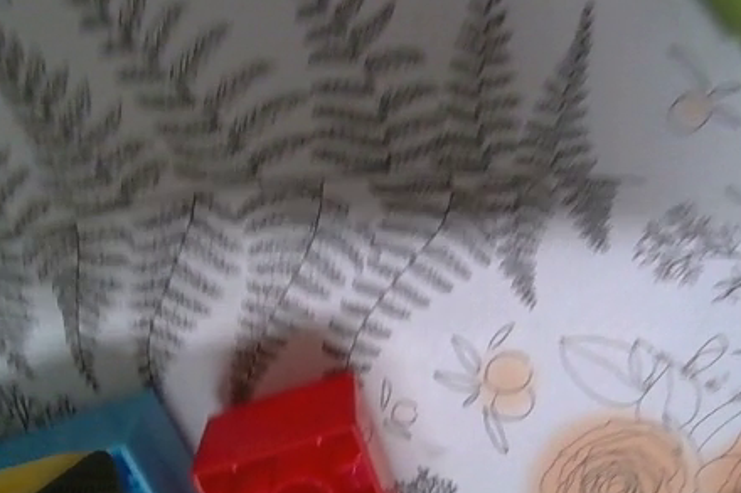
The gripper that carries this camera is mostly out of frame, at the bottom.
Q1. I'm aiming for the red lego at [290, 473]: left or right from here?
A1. left

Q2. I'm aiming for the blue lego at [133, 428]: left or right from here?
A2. left

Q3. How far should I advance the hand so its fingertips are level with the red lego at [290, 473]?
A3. 2.3 cm

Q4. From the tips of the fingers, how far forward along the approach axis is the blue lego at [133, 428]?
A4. 2.5 cm

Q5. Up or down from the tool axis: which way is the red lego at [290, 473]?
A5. down

